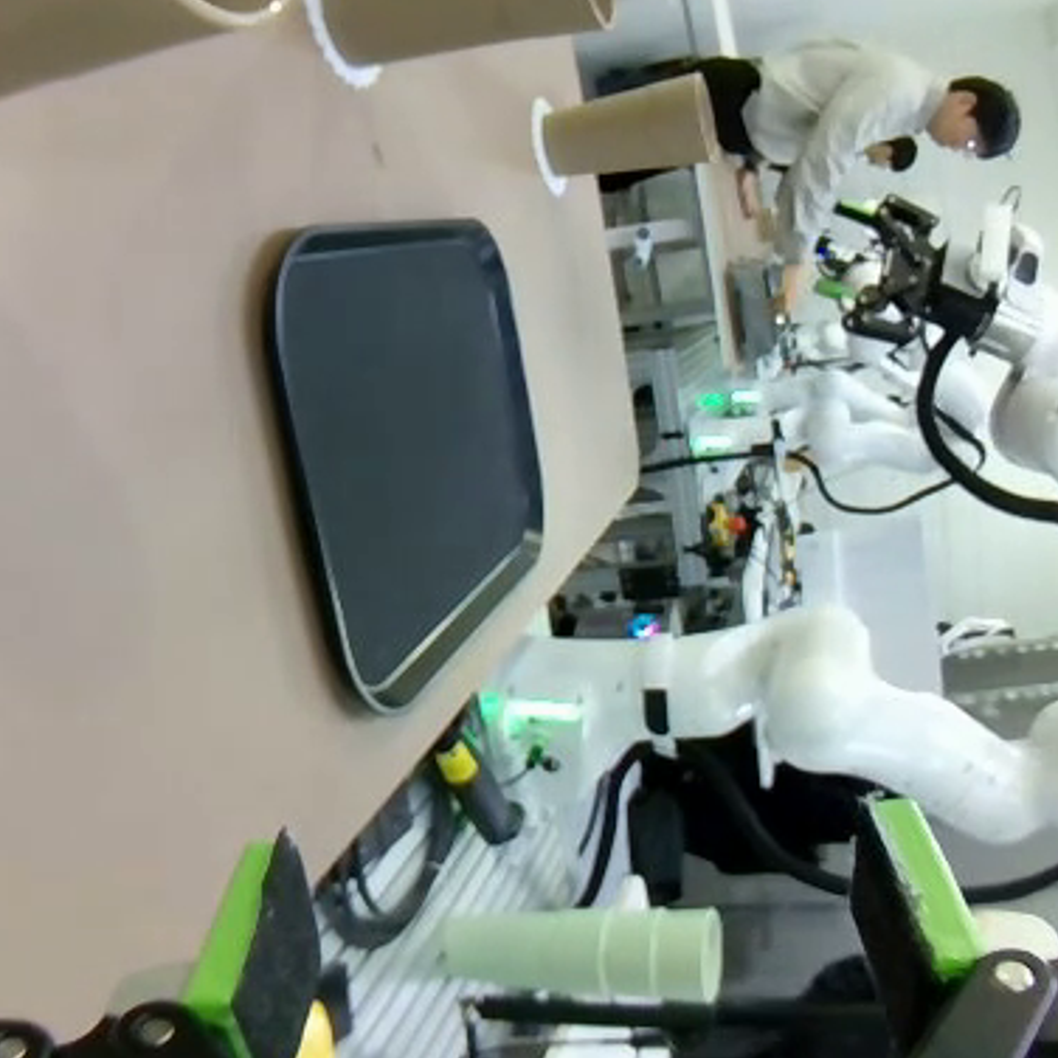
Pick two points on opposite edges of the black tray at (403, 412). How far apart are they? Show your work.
Actual size ≈ 26.1 cm
Opposite edges: (370, 225), (448, 654)
Apparent size = √((448 − 370)² + (654 − 225)²) = 436 px
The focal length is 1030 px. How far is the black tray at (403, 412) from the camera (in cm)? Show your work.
Distance from the camera = focal length × actual size ÷ apparent size = 1030 × 26.1 ÷ 436 = 61.7 cm
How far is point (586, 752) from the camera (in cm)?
107.2
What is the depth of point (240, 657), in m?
0.438
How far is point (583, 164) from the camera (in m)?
0.959
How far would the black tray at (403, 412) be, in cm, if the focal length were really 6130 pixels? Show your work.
Distance from the camera = focal length × actual size ÷ apparent size = 6130 × 26.1 ÷ 436 = 367.0 cm
